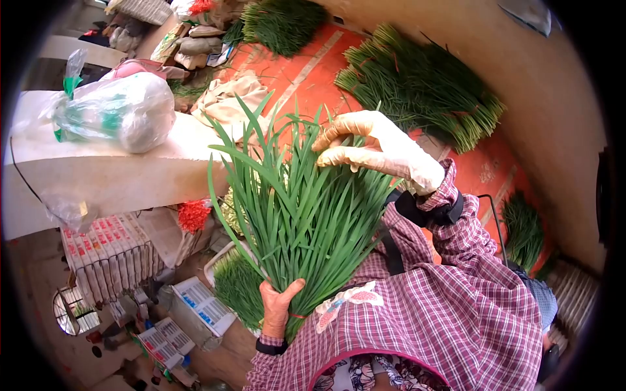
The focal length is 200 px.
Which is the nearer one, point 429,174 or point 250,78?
point 429,174

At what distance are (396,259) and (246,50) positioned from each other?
182.4cm

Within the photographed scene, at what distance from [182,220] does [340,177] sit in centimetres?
90.8

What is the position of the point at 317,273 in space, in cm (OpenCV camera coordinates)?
(1.8, 13.2, 33.2)

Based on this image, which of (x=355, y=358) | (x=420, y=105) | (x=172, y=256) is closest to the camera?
(x=355, y=358)

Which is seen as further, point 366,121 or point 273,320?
point 273,320

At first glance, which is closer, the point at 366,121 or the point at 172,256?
the point at 366,121

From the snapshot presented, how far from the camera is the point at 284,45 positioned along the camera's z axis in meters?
1.155

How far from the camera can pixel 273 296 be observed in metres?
0.347

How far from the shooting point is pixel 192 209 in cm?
88.7

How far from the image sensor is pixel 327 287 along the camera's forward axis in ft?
1.168

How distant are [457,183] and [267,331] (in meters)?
1.350

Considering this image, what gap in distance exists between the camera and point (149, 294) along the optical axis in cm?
148.0

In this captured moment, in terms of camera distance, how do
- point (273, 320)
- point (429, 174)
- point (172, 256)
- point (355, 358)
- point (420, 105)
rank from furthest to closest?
point (172, 256)
point (420, 105)
point (273, 320)
point (429, 174)
point (355, 358)

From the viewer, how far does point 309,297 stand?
35.3cm

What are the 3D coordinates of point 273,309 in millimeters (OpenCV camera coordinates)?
(-63, 210, 329)

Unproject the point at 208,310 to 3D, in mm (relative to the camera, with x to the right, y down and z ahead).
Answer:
(-901, 1020, 1439)

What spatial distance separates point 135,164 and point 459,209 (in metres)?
0.908

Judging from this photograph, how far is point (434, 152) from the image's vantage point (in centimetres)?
106.8

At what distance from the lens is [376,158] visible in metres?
0.210

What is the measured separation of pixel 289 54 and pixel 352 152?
143.2cm

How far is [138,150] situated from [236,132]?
3.049 ft

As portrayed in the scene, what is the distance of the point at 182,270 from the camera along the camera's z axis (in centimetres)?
165.4
